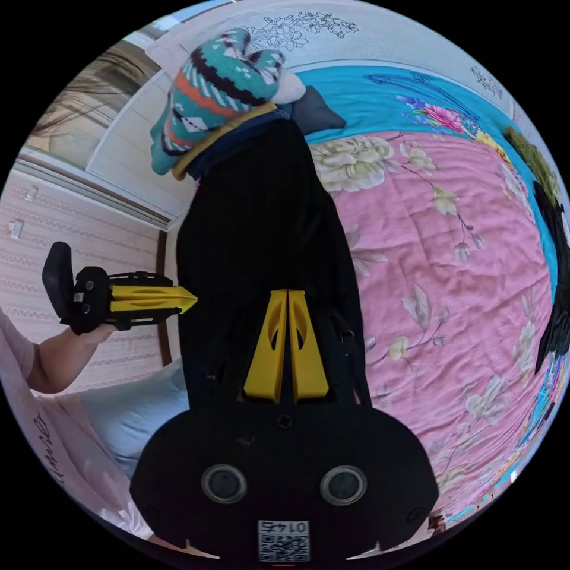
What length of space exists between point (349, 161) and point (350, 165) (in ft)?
0.044

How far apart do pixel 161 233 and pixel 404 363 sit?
2078 mm

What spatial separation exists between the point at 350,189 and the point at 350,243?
10.4cm

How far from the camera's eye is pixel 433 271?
197 millimetres

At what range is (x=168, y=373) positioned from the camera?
42.7cm

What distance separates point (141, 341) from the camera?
1088 millimetres

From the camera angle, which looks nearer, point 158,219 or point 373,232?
point 373,232

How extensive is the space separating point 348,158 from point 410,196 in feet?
0.465

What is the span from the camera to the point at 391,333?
207 mm

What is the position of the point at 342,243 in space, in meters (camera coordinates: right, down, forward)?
(0.073, -0.062, 0.207)

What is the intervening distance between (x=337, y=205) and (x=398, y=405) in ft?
1.110

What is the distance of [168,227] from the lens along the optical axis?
1466 millimetres

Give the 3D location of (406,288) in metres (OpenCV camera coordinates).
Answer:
(0.176, -0.003, 0.208)

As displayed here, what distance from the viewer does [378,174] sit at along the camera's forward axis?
9.37 inches

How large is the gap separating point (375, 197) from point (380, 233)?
0.228ft

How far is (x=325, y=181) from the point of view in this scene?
25.9 cm

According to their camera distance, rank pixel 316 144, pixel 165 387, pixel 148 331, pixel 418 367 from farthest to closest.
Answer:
pixel 148 331, pixel 165 387, pixel 316 144, pixel 418 367

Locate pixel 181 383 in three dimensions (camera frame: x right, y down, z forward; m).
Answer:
(-0.328, 0.287, 0.411)

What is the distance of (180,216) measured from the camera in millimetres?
1403

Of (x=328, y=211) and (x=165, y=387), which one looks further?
(x=165, y=387)

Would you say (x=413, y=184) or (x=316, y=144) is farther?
(x=316, y=144)

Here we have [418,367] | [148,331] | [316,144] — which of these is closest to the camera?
[418,367]

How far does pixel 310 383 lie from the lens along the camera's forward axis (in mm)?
61
